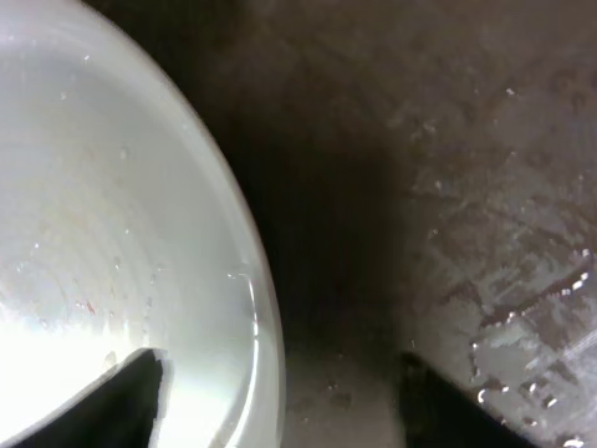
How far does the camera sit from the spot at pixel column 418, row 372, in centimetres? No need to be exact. 8 centimetres
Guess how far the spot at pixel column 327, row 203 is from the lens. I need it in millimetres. 100 millimetres
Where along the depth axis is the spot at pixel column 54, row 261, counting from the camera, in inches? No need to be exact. 5 inches
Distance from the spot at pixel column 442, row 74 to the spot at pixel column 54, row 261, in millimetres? 126 millimetres
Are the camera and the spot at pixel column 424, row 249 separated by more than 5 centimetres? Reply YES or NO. YES
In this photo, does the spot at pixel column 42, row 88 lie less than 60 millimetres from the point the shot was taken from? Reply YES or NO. NO
